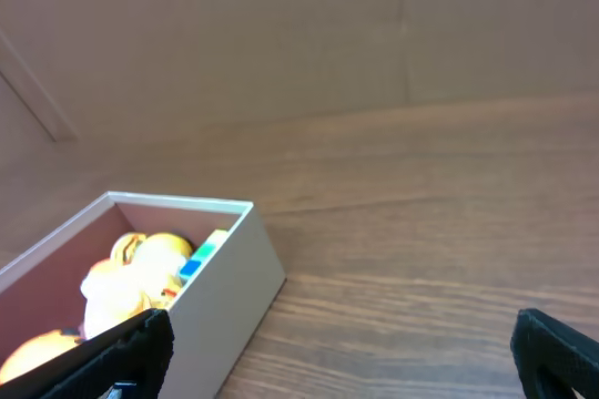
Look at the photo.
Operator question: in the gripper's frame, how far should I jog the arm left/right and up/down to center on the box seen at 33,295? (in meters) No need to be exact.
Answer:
You'd move 0.27m to the left and 0.14m down.
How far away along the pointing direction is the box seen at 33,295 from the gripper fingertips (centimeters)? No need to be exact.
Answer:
18cm from the fingertips.
